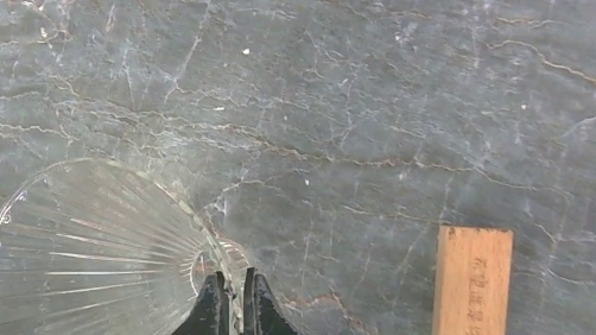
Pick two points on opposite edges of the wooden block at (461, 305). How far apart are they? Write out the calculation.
Real span ~ 2.7 cm
Opposite edges: (434, 303), (506, 309)
Span in pixels = sqrt((506 - 434)**2 + (309 - 303)**2) = 72 px
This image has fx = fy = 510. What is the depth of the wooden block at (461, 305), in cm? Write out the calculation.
Depth = focal length * real span / span in pixels = 510 * 2.7 / 72 = 19.1 cm
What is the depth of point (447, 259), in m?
0.201
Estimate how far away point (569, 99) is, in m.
0.203
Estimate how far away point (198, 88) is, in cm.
22.8
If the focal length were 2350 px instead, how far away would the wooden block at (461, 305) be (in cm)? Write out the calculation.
Depth = focal length * real span / span in pixels = 2350 * 2.7 / 72 = 88.1 cm
